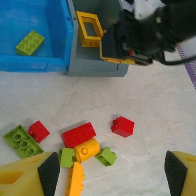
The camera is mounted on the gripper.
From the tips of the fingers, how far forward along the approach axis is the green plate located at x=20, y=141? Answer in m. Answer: Around 0.149 m to go.
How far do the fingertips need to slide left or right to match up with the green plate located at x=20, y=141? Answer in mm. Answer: My estimate is 152 mm left.
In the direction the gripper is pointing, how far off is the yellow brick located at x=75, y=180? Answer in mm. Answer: About 121 mm, forward only.
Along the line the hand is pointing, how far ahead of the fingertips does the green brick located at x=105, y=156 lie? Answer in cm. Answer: Around 17.0 cm forward.
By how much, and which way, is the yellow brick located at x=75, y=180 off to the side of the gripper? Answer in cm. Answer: Best guess: 5.9 cm left.
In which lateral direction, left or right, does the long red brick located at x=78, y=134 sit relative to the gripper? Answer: Going by the photo, left.
